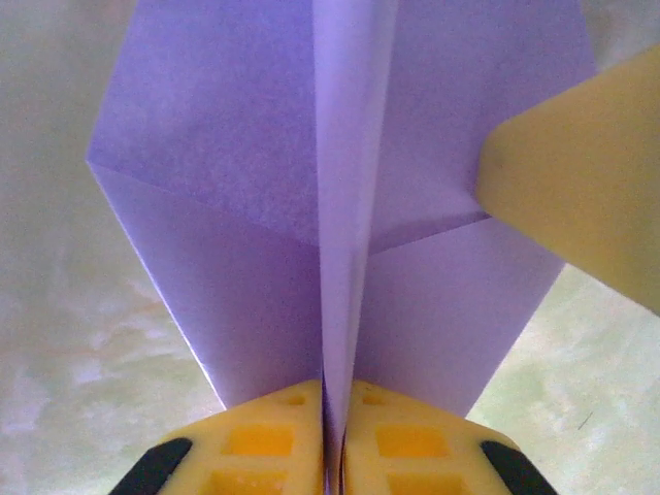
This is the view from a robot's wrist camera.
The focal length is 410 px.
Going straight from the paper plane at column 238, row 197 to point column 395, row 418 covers 5 centimetres.
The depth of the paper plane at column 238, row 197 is 8 centimetres.
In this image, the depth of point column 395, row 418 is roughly 7 centimetres.
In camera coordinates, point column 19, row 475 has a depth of 9 centimetres.
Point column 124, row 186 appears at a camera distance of 8 centimetres.
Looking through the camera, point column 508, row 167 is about 7 centimetres away.
